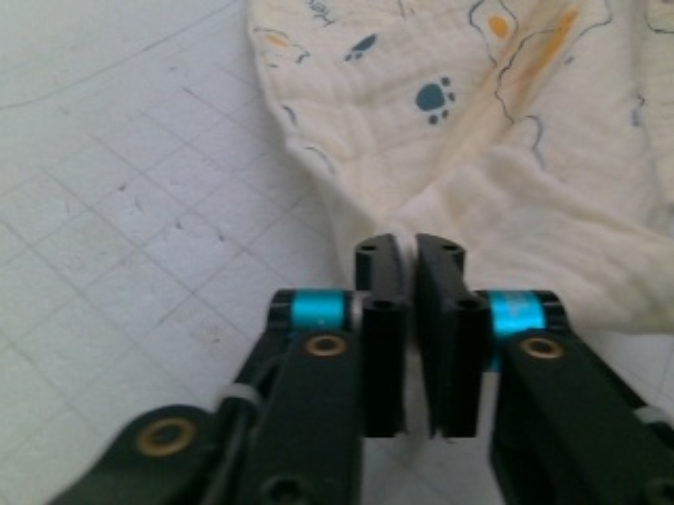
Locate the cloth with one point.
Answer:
x=546, y=104
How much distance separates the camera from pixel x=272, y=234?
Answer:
14.7 cm.
